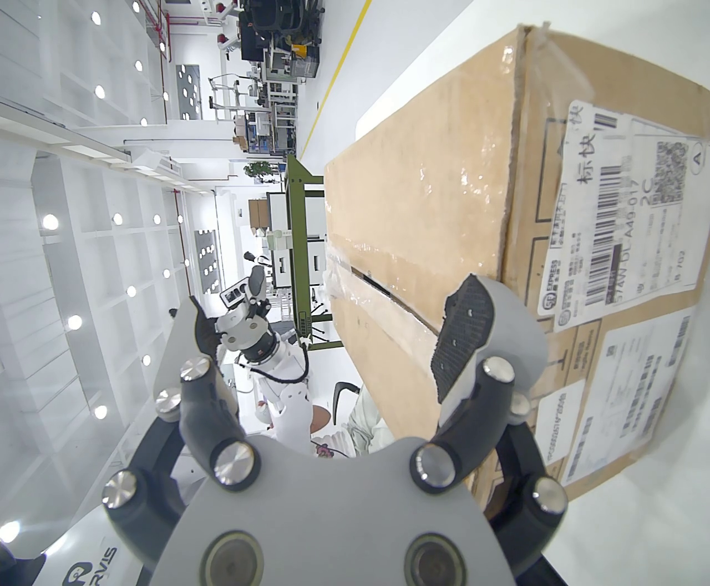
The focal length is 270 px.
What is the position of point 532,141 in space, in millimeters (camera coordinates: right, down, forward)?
(57, -43, 77)

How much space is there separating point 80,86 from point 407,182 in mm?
6212

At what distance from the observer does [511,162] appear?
0.08m

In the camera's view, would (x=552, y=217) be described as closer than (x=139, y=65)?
Yes

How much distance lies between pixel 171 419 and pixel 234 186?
6740 mm

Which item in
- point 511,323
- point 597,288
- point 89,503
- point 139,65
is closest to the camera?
point 511,323

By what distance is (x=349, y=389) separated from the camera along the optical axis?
114.9 cm

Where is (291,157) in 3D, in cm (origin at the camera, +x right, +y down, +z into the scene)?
(-18.0, -39.5, 83.9)

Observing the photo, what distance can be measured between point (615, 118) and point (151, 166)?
6.41 m

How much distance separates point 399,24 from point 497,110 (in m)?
1.90

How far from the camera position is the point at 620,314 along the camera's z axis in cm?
10.9

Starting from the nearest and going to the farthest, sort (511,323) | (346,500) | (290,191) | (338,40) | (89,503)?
(346,500)
(511,323)
(290,191)
(338,40)
(89,503)

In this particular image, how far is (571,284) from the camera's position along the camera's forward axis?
0.10 m

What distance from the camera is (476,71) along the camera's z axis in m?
0.09

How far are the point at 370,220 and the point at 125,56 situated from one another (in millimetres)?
6989

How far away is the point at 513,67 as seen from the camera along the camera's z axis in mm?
72

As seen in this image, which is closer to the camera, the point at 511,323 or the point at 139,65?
the point at 511,323

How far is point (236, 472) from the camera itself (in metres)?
0.05

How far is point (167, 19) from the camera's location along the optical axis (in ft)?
16.15

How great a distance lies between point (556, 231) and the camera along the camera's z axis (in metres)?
0.09

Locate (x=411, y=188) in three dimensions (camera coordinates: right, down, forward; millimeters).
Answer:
(33, -49, 139)

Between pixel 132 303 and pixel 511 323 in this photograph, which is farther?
pixel 132 303

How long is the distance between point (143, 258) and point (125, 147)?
206.1 cm
